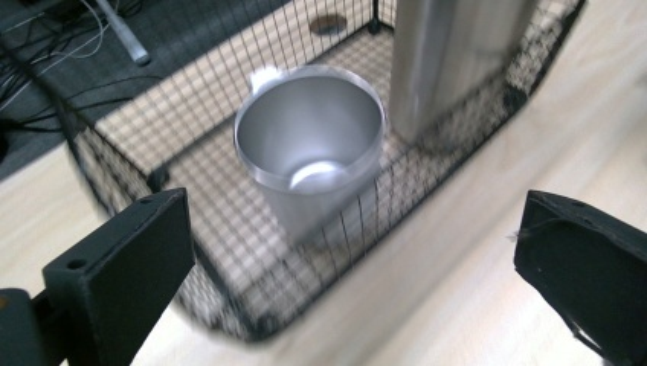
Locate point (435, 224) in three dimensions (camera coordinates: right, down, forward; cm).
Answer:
(8.9, 3.3, 26.4)

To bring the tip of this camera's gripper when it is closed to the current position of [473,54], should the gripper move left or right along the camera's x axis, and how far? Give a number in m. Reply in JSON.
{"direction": "right", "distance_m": 0.085}

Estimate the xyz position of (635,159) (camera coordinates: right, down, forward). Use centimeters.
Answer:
(25.8, -2.0, 27.2)

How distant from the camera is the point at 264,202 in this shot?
0.970 ft

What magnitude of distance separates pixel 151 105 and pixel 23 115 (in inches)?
58.56

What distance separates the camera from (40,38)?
1.682 meters

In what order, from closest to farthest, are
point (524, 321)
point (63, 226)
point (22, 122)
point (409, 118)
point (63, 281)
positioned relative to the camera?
point (63, 281) → point (524, 321) → point (409, 118) → point (63, 226) → point (22, 122)

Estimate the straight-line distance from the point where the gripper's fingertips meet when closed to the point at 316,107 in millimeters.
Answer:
148

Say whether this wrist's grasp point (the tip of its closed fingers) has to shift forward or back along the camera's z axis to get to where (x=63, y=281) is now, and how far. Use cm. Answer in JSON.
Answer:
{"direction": "back", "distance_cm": 6.0}

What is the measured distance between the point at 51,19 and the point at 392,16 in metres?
2.045

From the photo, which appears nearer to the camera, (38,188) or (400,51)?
(400,51)

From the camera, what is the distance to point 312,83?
0.232 metres

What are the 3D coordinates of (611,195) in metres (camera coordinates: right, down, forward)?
(0.226, 0.010, 0.258)

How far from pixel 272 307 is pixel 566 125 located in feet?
0.983

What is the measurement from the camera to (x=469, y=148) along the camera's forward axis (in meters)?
0.291

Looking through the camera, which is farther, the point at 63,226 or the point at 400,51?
the point at 63,226

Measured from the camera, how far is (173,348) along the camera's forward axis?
0.789 feet

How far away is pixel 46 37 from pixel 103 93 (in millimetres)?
676

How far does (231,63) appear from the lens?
406 millimetres

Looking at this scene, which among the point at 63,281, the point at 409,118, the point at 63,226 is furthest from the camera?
the point at 63,226

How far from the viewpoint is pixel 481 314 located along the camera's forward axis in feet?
0.740

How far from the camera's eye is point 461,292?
0.235 meters

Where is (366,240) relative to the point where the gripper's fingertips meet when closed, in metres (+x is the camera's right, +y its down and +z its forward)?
(0.024, 0.037, 0.148)

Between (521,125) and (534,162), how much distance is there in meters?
0.041

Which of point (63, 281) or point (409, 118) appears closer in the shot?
point (63, 281)

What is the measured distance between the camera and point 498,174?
11.02 inches

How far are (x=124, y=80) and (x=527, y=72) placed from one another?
5.114ft
